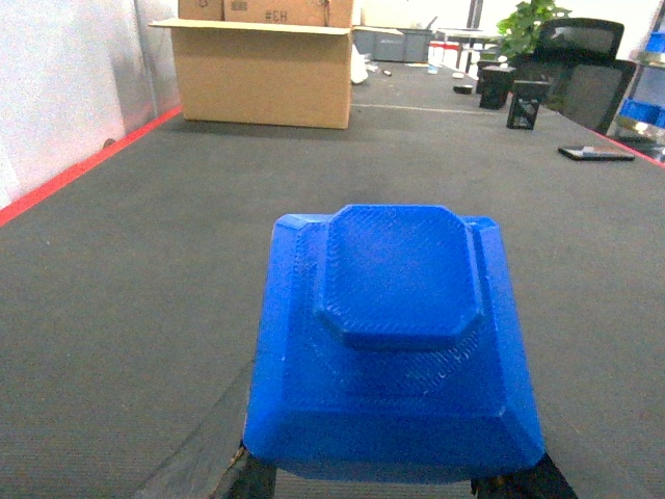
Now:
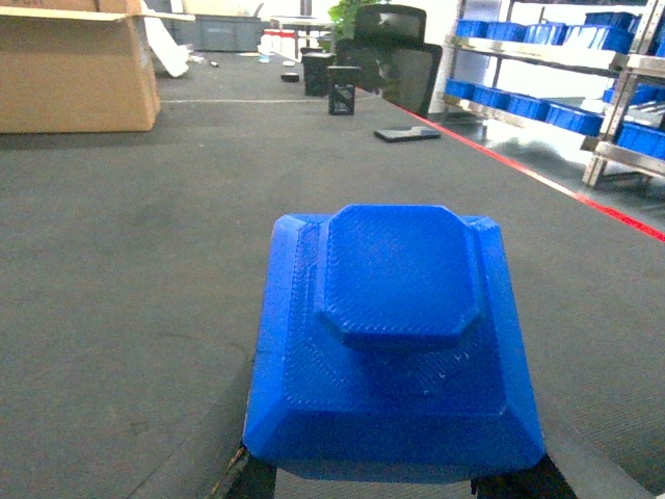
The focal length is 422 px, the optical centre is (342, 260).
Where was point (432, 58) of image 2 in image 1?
[622, 76]
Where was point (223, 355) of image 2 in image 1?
hidden
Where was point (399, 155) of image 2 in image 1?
[588, 174]
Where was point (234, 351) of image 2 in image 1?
hidden
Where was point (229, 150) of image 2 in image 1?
[417, 152]
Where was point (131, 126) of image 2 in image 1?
[332, 124]
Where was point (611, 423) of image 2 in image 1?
out of view
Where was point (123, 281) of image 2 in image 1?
hidden
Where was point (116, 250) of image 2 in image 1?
hidden
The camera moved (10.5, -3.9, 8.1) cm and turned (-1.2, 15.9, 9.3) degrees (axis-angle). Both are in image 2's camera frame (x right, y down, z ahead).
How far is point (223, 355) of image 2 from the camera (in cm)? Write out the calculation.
In image 1: hidden, so can't triangulate
Depth by eye ≈ 39.3 cm
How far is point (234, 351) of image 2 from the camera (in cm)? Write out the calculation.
In image 1: hidden, so can't triangulate
Depth by eye ≈ 39.7 cm
